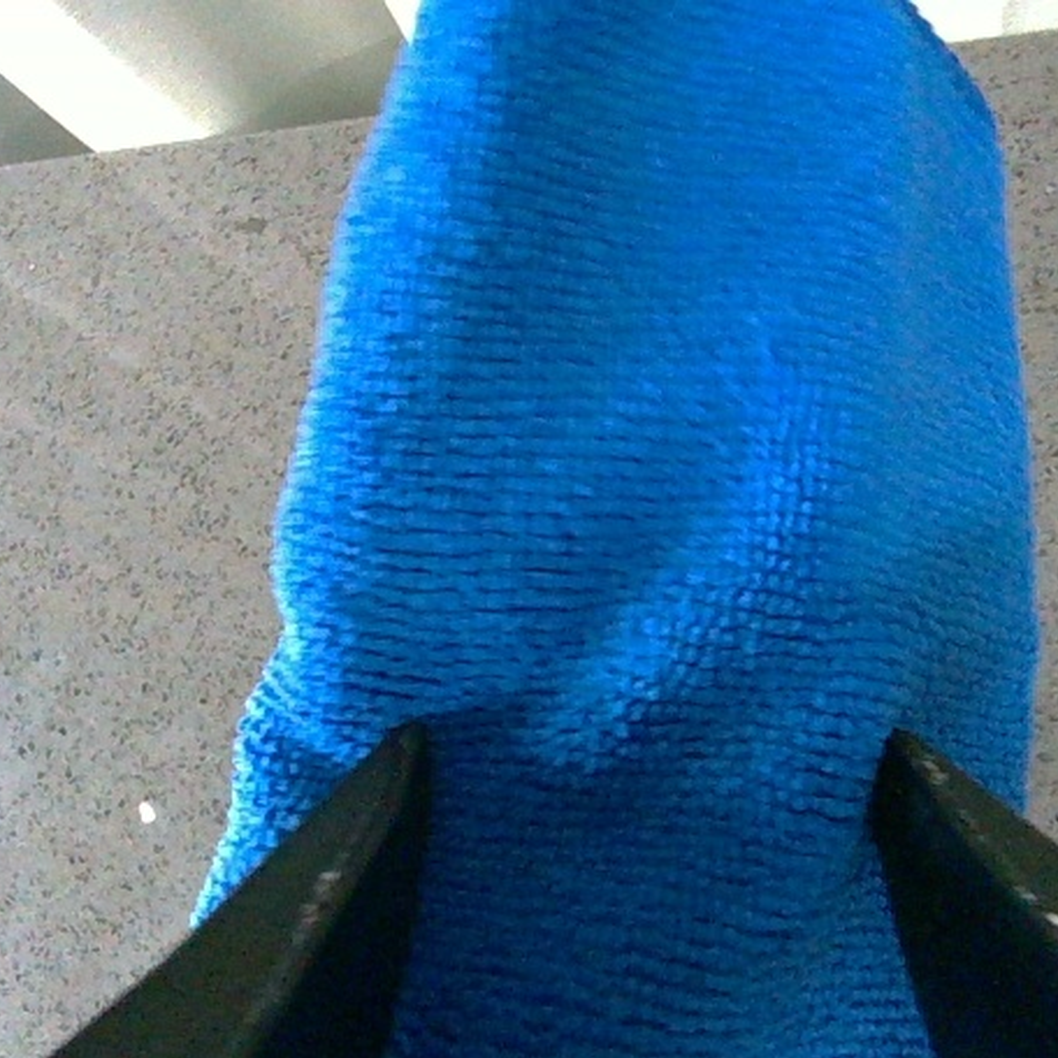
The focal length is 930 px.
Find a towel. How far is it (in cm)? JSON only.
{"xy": [662, 465], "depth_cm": 10.1}
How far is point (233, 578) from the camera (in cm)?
29.3
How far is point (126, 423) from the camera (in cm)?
32.5
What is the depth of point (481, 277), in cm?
10.0
